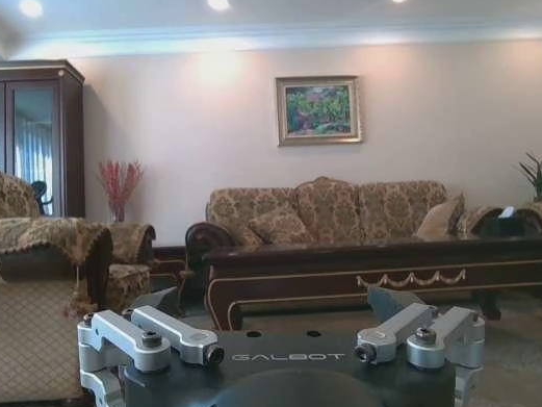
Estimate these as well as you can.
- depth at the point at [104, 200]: 3.7 meters.
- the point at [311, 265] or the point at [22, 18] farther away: The point at [22, 18].
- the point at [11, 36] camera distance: 3.7 meters.
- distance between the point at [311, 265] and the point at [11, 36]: 3.7 meters.
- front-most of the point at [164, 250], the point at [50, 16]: The point at [164, 250].
